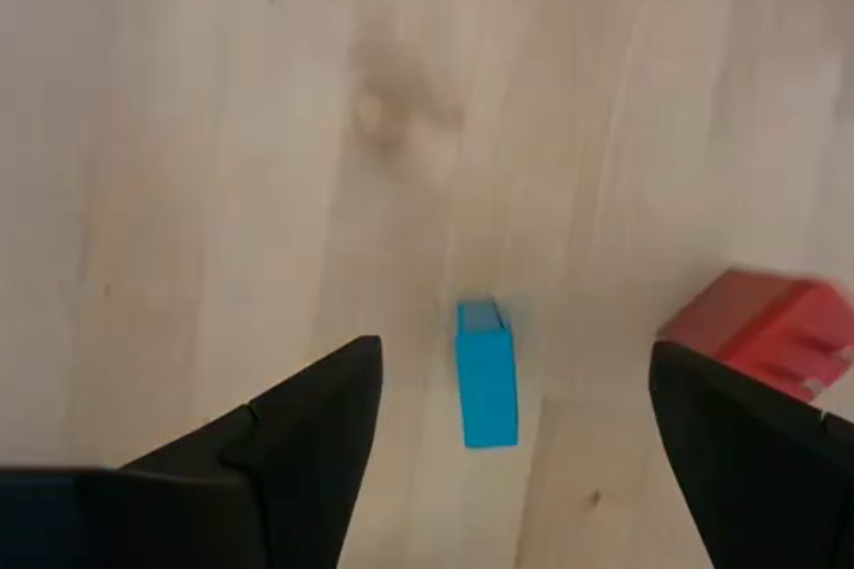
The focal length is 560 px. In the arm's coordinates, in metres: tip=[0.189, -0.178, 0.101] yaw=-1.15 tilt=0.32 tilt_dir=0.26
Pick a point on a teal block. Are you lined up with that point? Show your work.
Teal block: pixel (485, 373)
Where the gripper would land: (489, 326)
Gap right in the picture ≈ -0.001 m
Gap up in the picture ≈ -0.013 m
Picture right, in the arm's axes = (cos(yaw), sin(yaw)) = (cos(-1.15), sin(-1.15)) = (0.408, -0.913)
Picture up, in the arm's axes = (-sin(yaw), cos(yaw)) = (0.913, 0.408)
Move = gap right × picture right + gap up × picture up = -0.001 × (0.408, -0.913) + (-0.013) × (0.913, 0.408) = (-0.012, -0.004) m
New position = tip + move = (0.189, -0.178) + (-0.012, -0.004) = (0.177, -0.182) m
Length of the move = √((-0.012)² + (-0.004)²) = 0.013 m
Lined up (within 0.02 m)? 0.013 < 0.02, so yes
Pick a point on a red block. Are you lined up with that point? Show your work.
Red block: pixel (767, 332)
Where the gripper would land: (489, 326)
Gap right in the picture ≈ 0.083 m
Gap up in the picture ≈ -0.003 m
Picture right, in the arm's axes = (cos(yaw), sin(yaw)) = (cos(-1.15), sin(-1.15)) = (0.408, -0.913)
Picture up, in the arm's axes = (-sin(yaw), cos(yaw)) = (0.913, 0.408)
Move = gap right × picture right + gap up × picture up = 0.083 × (0.408, -0.913) + (-0.003) × (0.913, 0.408) = (0.031, -0.077) m
New position = tip + move = (0.189, -0.178) + (0.031, -0.077) = (0.220, -0.255) m
Length of the move = √(0.031² + (-0.077)²) = 0.083 m
Lined up (within 0.02 m)? 0.083 ≥ 0.02, so no
